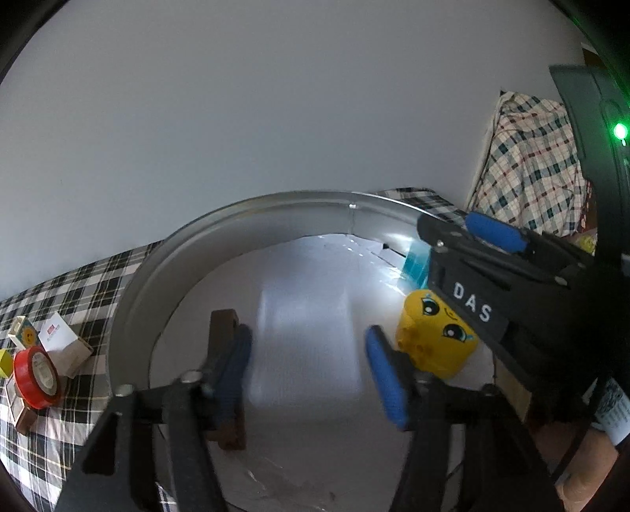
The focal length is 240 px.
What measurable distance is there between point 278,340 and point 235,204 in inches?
5.32

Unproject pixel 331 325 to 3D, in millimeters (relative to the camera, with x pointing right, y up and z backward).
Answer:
(17, -41, -175)

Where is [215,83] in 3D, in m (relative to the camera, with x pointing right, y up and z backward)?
(-0.111, 0.224, -0.211)

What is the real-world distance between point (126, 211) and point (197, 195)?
10.7 cm

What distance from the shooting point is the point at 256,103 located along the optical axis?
24.5 centimetres

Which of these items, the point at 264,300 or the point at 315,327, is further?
the point at 264,300

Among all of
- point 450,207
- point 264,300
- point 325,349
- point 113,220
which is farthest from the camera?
point 450,207

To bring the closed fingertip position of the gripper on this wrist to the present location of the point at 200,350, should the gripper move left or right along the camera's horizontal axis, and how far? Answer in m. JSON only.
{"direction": "left", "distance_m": 0.078}

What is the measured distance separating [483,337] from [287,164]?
1.028 ft

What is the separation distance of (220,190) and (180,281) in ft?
0.528

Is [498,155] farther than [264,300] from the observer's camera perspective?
Yes

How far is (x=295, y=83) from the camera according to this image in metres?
0.244

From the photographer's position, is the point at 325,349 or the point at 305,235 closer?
the point at 325,349

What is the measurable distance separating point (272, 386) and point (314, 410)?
3.0cm

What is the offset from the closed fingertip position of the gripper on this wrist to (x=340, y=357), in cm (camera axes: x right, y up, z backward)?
(2.2, -2.3, -1.9)

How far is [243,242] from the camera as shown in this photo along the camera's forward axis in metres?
0.240

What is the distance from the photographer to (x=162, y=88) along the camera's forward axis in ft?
0.610

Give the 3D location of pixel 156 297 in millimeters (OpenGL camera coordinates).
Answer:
(-114, -21, -154)

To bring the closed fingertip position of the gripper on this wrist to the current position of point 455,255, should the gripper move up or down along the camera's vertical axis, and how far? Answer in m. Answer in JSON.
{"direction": "up", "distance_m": 0.041}

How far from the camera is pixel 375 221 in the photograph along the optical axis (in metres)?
0.244

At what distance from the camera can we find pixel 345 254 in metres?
0.244

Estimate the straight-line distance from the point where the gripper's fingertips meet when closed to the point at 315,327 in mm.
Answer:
43

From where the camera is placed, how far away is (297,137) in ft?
0.962

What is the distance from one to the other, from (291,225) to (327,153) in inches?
5.76

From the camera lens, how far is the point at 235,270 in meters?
0.228

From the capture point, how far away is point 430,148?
14.84 inches

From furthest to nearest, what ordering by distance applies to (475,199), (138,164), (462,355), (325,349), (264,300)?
(475,199) > (138,164) > (264,300) > (325,349) > (462,355)
